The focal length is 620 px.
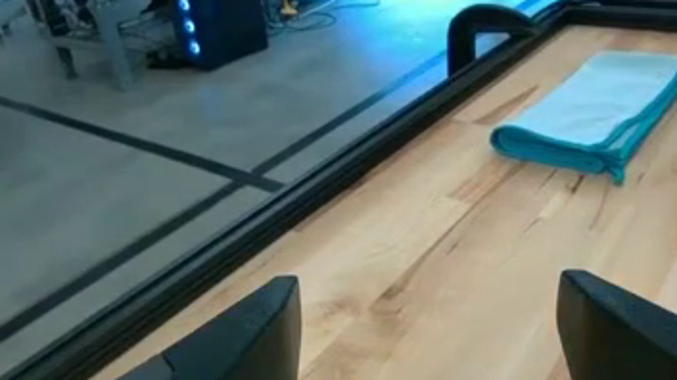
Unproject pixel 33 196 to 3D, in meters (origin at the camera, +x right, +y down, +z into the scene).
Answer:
(-1.159, 0.026, 2.418)

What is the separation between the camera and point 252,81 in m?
3.198

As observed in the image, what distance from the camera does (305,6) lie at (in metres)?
4.357

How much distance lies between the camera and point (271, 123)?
269.4 centimetres

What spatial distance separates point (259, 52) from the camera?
3606 millimetres

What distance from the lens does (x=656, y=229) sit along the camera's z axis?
1.227ft

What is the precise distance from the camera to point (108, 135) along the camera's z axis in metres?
2.840

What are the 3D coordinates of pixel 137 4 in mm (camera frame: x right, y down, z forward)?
(-1179, -1088, 3708)

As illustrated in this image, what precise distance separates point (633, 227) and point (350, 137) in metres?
2.112

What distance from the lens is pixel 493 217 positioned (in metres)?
0.409

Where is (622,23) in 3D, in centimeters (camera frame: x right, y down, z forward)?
(33.3, -19.4, 71.0)

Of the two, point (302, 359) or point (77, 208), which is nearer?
point (302, 359)

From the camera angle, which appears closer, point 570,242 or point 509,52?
point 570,242

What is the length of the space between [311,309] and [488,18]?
45.3cm

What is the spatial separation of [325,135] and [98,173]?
2.984ft

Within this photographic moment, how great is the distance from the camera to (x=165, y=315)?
1.186ft

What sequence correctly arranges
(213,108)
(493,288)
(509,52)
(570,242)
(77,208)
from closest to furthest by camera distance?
(493,288) → (570,242) → (509,52) → (77,208) → (213,108)

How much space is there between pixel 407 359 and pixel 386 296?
51 millimetres

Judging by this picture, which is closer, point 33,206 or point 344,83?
point 33,206

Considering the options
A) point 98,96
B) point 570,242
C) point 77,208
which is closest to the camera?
point 570,242

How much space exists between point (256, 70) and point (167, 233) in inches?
59.94

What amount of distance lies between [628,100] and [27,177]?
8.354ft

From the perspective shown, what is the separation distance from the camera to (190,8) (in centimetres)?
326.1
